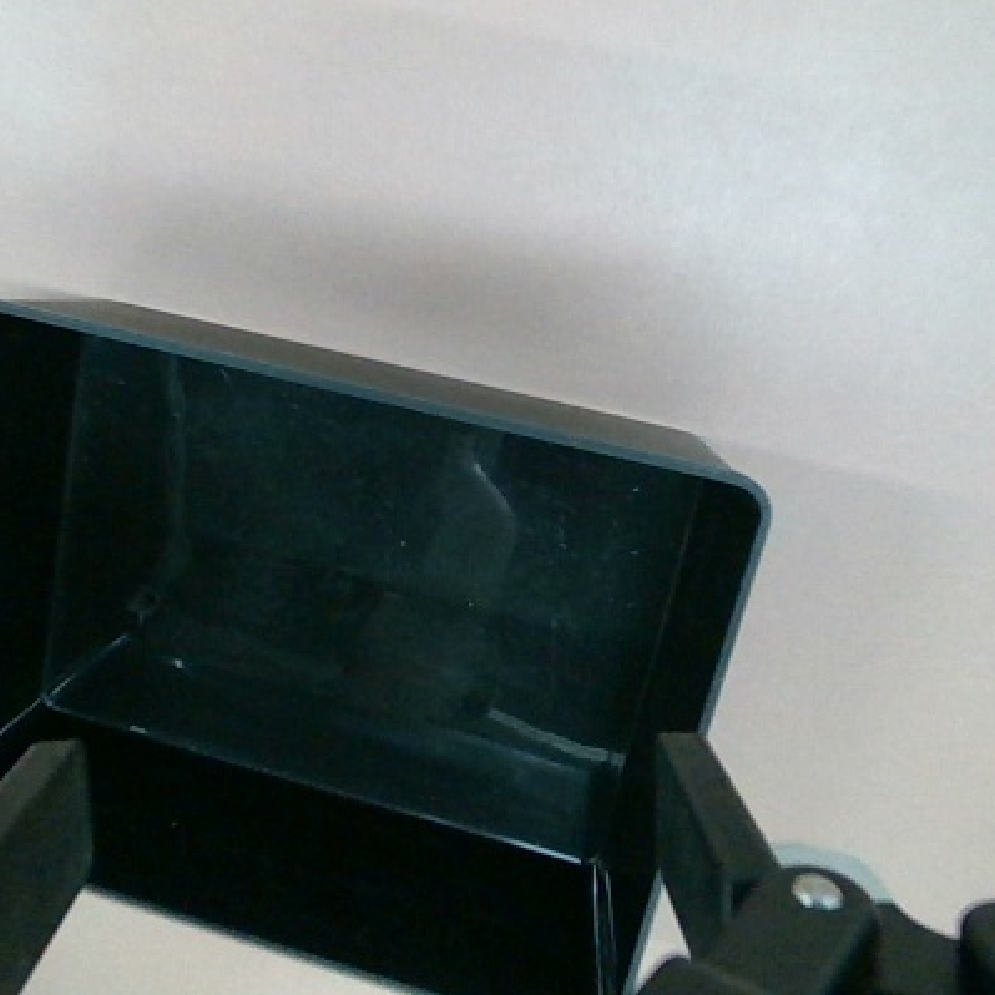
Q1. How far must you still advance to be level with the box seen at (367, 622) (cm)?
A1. approximately 29.6cm

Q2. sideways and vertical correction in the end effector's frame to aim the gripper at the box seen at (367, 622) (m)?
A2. 0.020m to the left, then 0.082m down

